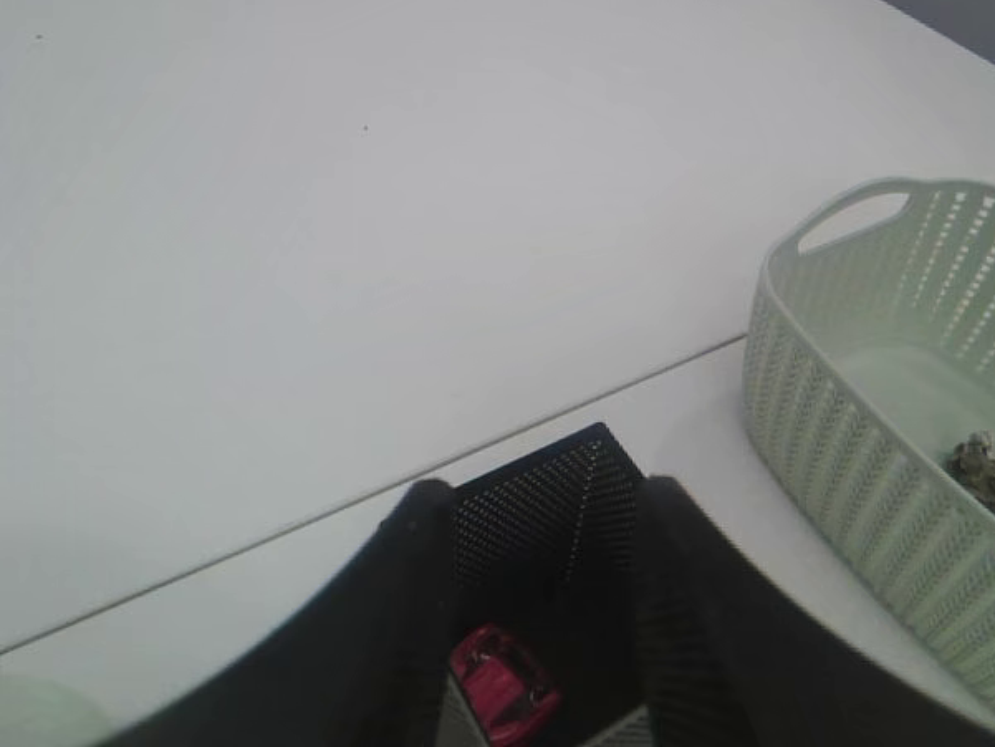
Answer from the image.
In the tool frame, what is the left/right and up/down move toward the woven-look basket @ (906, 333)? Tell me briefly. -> It's 18.3 cm to the right and 8.0 cm down.
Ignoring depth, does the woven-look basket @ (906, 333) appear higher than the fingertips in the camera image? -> Yes.
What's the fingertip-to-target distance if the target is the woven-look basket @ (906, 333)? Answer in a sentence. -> The Euclidean distance from the gripper fingertips to the woven-look basket is 34.4 cm.
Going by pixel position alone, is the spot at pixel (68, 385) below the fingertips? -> No.
